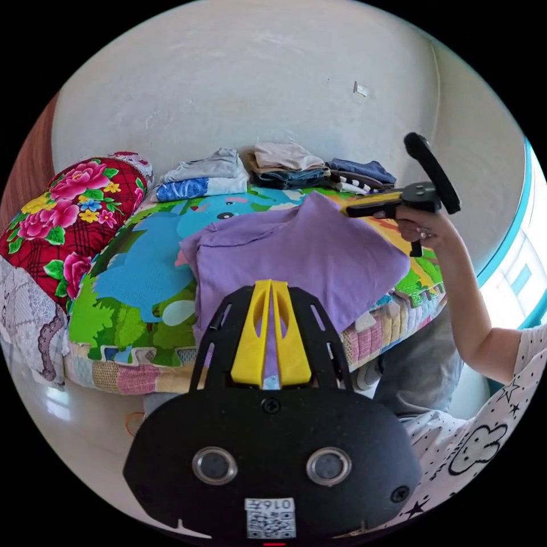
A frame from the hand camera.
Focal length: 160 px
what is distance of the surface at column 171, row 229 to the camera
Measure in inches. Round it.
Looks like 18 in.
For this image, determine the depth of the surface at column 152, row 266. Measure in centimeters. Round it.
The camera is 35 cm from the surface at column 152, row 266.
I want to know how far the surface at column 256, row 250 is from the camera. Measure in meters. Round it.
The surface at column 256, row 250 sits about 0.33 m away.
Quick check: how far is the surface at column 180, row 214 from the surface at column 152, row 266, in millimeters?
It comes to 315 mm.
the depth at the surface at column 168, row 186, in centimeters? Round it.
61 cm from the camera.
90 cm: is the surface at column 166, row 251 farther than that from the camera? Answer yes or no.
no
